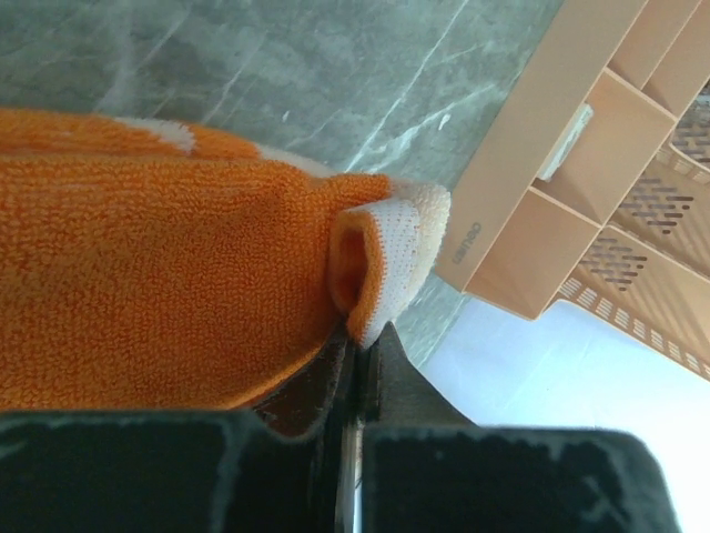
Laterally, the orange towel at (153,258) lies away from the gripper tips by five centimetres left.
